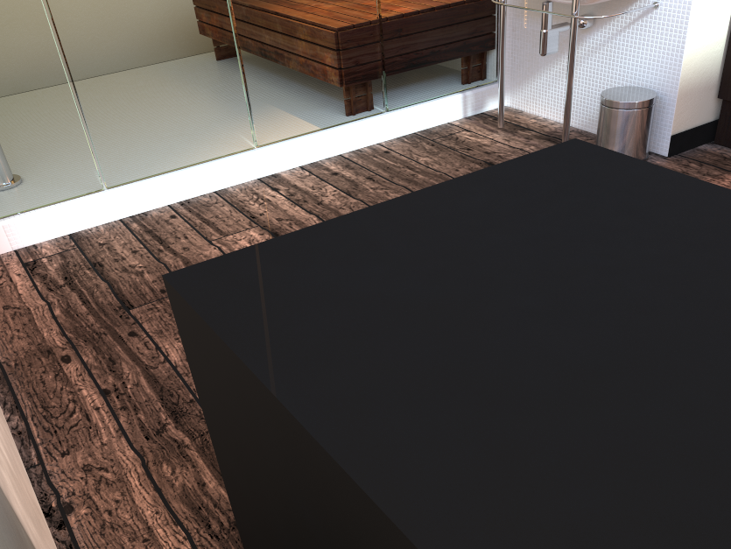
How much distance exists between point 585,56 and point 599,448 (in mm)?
3112

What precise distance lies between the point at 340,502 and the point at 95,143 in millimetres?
2584

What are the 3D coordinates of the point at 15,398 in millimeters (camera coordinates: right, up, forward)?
(-996, -354, 2179)

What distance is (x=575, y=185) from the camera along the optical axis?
4.11 ft

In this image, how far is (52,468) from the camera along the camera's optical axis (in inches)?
75.7

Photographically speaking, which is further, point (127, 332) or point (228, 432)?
point (127, 332)

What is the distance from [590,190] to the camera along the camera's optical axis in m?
1.23

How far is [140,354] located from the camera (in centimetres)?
233

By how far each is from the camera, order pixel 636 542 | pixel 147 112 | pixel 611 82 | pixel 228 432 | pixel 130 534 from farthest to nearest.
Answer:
pixel 611 82 → pixel 147 112 → pixel 130 534 → pixel 228 432 → pixel 636 542

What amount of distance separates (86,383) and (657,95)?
251 cm

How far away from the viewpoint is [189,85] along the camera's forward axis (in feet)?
10.3

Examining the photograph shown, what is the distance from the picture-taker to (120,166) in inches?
123

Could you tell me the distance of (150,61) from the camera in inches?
119

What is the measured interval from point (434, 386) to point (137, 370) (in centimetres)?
161

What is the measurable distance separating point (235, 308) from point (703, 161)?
9.19 ft

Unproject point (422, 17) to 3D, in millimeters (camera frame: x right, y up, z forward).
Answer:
(261, 1183, 3623)

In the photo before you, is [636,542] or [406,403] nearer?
[636,542]

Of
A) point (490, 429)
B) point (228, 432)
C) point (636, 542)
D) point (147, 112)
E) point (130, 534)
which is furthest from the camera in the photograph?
point (147, 112)

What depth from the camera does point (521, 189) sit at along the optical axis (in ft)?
4.12

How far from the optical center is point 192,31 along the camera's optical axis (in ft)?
10.1

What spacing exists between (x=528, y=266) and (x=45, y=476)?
1425 mm

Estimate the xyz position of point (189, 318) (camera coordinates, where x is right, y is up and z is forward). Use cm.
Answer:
(-24, -6, 105)

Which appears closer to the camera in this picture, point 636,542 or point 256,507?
point 636,542
